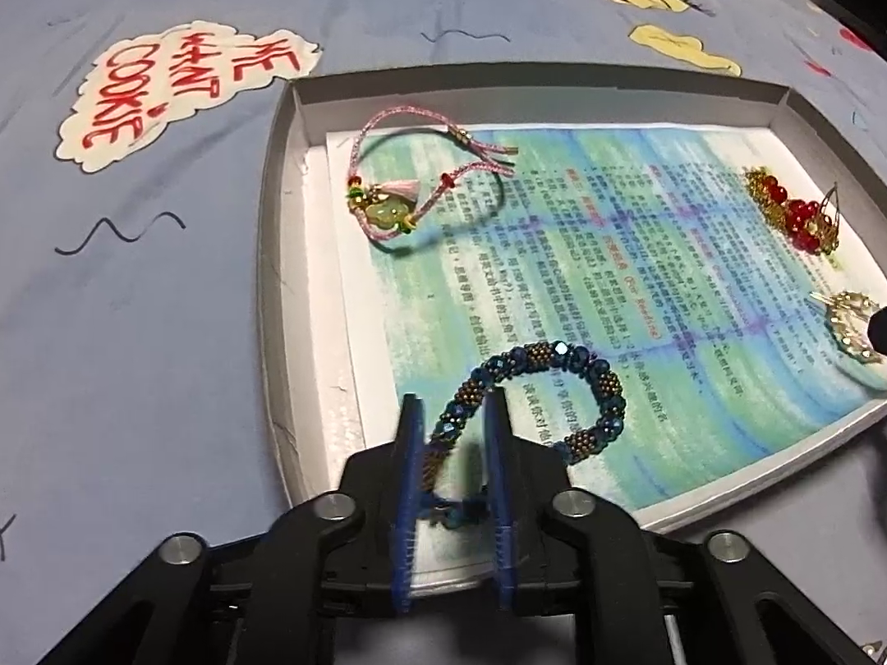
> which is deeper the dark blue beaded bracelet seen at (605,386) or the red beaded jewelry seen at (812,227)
I think the red beaded jewelry.
